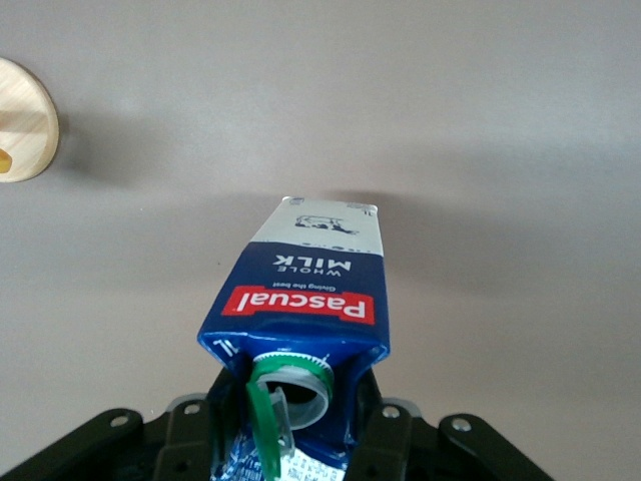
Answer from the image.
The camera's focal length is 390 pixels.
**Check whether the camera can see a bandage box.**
Nope

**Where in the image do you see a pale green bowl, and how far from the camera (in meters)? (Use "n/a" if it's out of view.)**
n/a

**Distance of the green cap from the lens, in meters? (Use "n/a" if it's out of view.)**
0.140 meters

